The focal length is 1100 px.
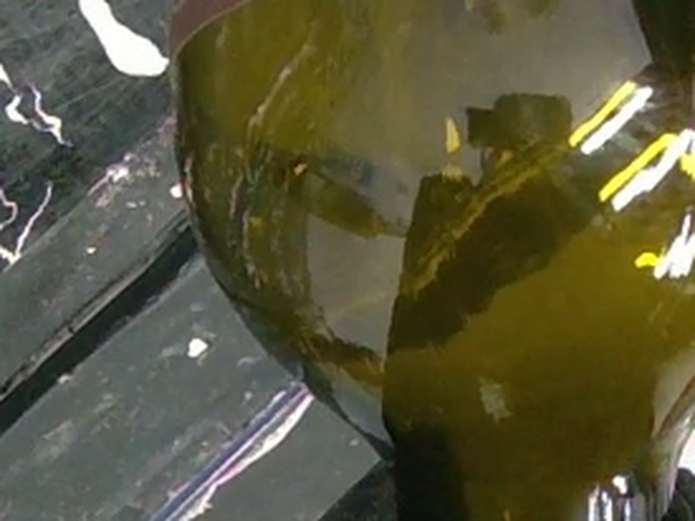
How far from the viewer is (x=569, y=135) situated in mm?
91

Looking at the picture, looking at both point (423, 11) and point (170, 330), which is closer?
point (423, 11)

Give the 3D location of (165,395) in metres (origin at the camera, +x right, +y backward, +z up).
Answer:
(-0.048, -0.310, -0.037)

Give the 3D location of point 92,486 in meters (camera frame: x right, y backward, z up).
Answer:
(-0.068, -0.311, -0.062)

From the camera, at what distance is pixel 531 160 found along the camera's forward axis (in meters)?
0.091

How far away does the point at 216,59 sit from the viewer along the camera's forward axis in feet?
0.339

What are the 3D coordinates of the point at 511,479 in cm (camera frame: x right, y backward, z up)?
(1.6, -10.4, -2.1)

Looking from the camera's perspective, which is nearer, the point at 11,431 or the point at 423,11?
the point at 423,11

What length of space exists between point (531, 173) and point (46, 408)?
0.225 metres

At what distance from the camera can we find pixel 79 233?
27.9cm

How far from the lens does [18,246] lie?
0.258 m

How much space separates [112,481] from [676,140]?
0.826 feet

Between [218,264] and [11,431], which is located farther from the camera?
[11,431]

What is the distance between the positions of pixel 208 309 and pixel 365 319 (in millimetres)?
207

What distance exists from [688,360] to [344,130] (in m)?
0.038

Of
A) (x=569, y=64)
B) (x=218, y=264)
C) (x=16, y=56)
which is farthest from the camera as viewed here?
(x=16, y=56)

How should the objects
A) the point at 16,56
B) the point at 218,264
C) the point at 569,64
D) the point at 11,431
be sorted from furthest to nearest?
the point at 11,431, the point at 16,56, the point at 218,264, the point at 569,64

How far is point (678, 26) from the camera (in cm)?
9.1

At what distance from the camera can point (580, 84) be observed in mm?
90

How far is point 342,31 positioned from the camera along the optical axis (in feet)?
0.315

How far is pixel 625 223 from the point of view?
92 mm

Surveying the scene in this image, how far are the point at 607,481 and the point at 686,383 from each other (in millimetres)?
13

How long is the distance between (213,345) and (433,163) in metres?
0.224
